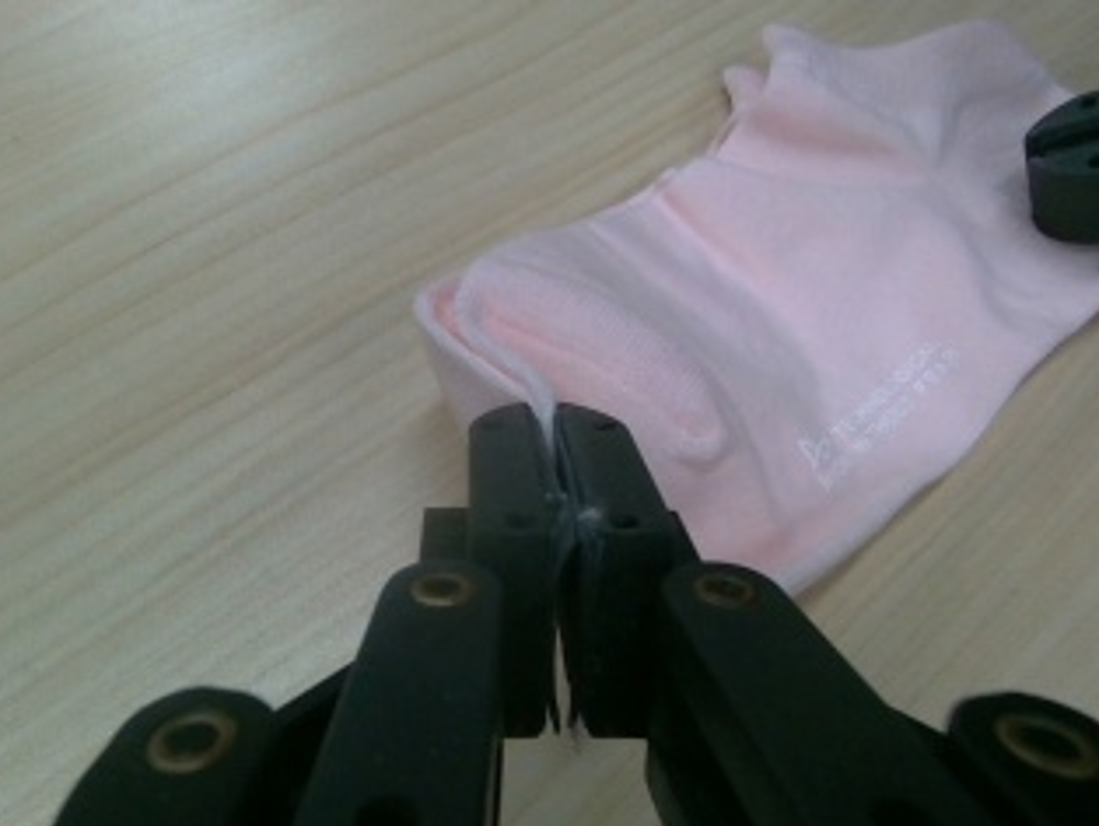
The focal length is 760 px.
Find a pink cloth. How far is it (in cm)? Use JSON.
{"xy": [806, 309], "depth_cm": 16.1}
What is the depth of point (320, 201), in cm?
17.2
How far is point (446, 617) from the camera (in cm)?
6.8
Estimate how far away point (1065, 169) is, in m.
0.154
